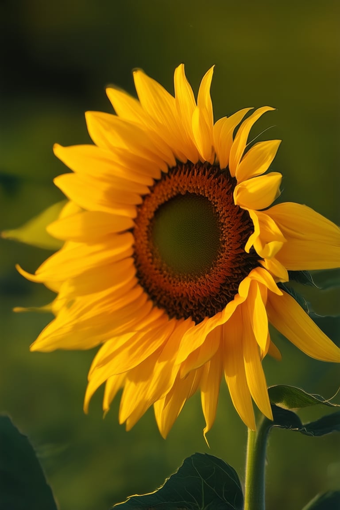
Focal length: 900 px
Operator: Do you know how wide the brown disc florets is?
Robot: 0.100 meters
Operator: need width of the green center disc
Robot: 0.052 meters
Operator: depth of the ruffled petal at x=254, y=367
Robot: 0.532 meters
Operator: The yellow petal at x=237, y=369: how long?
Robot: 0.073 meters
Operator: Tell me how long the ruffled petal at x=254, y=367 is, end to end.
Robot: 0.069 meters
